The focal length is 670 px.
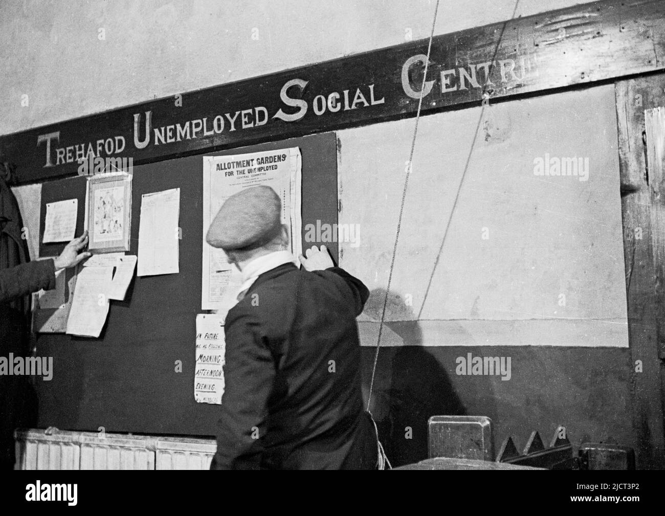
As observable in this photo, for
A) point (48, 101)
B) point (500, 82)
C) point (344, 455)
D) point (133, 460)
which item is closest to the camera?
point (344, 455)

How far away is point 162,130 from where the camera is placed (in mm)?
3031

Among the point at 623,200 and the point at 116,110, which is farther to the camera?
the point at 116,110

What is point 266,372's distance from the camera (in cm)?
173

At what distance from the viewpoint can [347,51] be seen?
2580mm

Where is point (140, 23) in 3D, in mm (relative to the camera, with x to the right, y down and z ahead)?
(-919, -1124, 3227)

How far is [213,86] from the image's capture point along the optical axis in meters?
2.91

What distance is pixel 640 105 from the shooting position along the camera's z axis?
2.01 metres

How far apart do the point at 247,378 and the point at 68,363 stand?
1.86m

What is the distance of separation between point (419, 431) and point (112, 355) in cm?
153

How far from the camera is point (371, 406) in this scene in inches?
94.2

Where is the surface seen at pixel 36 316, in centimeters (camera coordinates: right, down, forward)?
(-149, 30, 338)

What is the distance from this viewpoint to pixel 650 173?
1.97m

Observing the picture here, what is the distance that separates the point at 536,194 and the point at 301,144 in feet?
3.07

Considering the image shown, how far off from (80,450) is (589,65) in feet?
8.56

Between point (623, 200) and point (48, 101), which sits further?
point (48, 101)

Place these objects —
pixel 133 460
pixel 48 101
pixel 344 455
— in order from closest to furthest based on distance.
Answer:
pixel 344 455 → pixel 133 460 → pixel 48 101

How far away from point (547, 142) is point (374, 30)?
80 cm

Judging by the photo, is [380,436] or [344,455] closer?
[344,455]

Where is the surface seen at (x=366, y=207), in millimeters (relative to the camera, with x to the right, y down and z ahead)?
(122, -185, 2465)

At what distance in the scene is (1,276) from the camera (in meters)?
2.91

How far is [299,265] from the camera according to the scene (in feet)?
8.32

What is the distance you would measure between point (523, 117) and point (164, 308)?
5.50 feet
